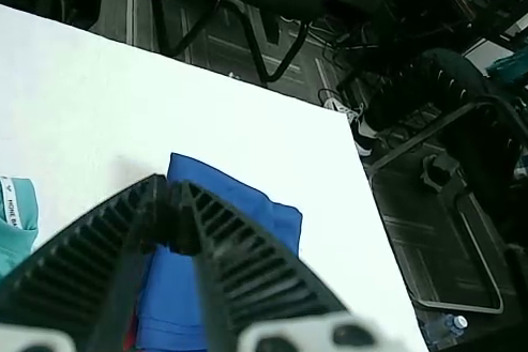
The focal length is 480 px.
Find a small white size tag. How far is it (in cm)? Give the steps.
Pixel: (12, 212)
Edges: (4, 176), (15, 226)
Span in the image = √((15 − 4)² + (226 − 176)²) = 51 px
Actual span ≈ 4.4 cm
Distance = focal length × actual span ÷ span in the image = 480 × 4.4 ÷ 51 = 41.4 cm
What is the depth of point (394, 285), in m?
0.561
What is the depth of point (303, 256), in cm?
52.5
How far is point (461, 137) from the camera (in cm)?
165.7
